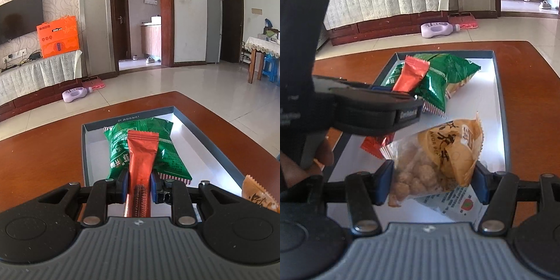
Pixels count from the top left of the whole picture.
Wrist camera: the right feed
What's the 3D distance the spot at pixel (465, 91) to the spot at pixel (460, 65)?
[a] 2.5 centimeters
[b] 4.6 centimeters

b

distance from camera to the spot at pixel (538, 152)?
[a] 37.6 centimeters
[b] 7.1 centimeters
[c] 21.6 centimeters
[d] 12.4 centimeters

c

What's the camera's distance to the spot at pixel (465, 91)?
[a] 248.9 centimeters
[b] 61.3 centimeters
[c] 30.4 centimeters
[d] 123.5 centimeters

c

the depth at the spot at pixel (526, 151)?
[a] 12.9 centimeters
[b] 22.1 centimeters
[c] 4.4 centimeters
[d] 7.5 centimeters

b

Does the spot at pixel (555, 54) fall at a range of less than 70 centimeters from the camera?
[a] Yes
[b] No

b

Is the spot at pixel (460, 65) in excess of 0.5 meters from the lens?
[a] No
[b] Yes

a

